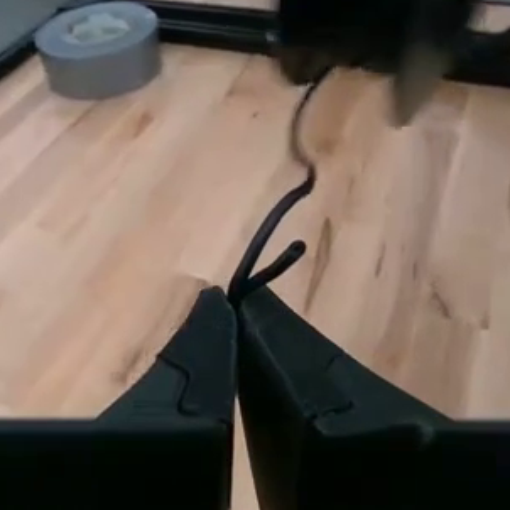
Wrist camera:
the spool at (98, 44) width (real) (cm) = 12.6
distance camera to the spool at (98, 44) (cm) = 57.4
